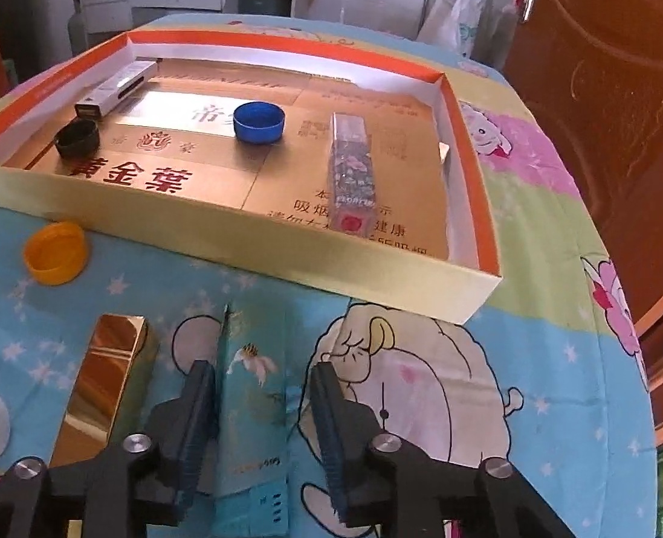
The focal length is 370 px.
Input: Depth estimate for the spot at (526, 305), please.
Output: 171 mm
Input: In this picture, how far from the camera is the spot at (401, 78)?
Output: 284 mm
Input: Kindly provide the distance between the spot at (7, 12) and the spot at (255, 281).
Output: 2911 mm
Input: I'm trying to tell which is farther from the camera, the spot at (7, 12) or the spot at (99, 373).
Output: The spot at (7, 12)
Input: How far do you reckon the spot at (401, 78) is from the spot at (99, 373)?
Output: 301 mm
Input: how far away is the spot at (255, 281) from the camera in this shot
Output: 148 mm
Input: Between the spot at (526, 305) and the spot at (482, 339), what's the distance?
Output: 39 mm
Input: How far from the camera would you say the spot at (380, 165) is?
Output: 211 mm
